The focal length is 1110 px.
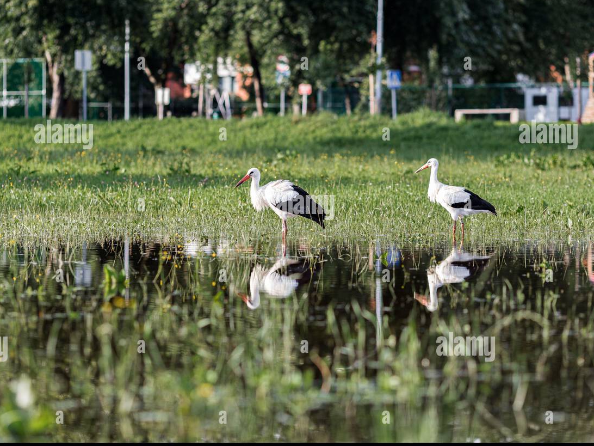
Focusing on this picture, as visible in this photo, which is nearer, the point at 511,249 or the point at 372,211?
the point at 511,249

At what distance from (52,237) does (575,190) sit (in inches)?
366

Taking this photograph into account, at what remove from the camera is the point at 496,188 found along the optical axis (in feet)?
63.4

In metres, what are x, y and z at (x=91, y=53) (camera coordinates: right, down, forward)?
(-5.99, -4.92, 32.46)

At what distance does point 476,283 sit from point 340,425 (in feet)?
15.0

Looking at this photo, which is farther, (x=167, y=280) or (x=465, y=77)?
(x=465, y=77)

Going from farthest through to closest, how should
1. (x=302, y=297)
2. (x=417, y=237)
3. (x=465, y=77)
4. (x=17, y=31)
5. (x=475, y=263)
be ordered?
(x=465, y=77) → (x=17, y=31) → (x=417, y=237) → (x=475, y=263) → (x=302, y=297)

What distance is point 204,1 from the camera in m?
37.7

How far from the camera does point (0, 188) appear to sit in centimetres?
1864

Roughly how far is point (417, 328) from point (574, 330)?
1.09 metres

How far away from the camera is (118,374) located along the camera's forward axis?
20.0ft

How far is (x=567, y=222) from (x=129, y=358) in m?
9.46

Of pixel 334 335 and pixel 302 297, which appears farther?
pixel 302 297

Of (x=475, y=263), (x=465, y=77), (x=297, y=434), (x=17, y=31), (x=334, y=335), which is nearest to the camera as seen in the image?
(x=297, y=434)

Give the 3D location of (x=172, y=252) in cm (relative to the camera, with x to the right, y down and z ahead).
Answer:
(-137, 32, 1229)

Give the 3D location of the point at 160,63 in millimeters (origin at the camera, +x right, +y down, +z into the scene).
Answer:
(-7098, -8242, 57832)

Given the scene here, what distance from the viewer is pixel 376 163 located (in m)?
24.8

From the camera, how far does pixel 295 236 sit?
14070mm

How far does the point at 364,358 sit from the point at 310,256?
5.24 m

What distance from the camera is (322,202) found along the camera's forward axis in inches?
657

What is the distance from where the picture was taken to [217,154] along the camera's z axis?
2790 centimetres

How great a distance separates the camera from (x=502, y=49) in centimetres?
4159

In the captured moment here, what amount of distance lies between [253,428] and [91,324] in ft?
8.66
